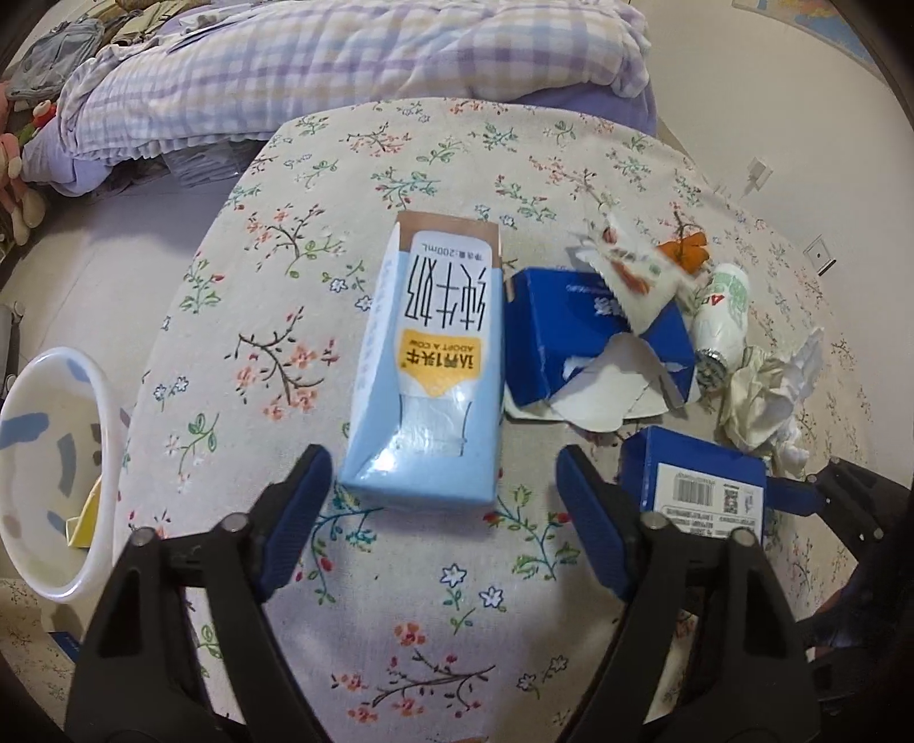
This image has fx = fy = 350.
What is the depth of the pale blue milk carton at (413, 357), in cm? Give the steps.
Physical size ≈ 4.8 cm
Edges: (361, 350), (502, 371)
Size in the image = √((502 − 361)² + (371 − 350)²) = 143 px
Distance from the camera = focal length × physical size / size in the image = 350 × 4.8 / 143 = 11.7 cm
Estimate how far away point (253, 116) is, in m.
0.34
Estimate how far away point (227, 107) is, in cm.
32.7
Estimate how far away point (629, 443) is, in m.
0.14
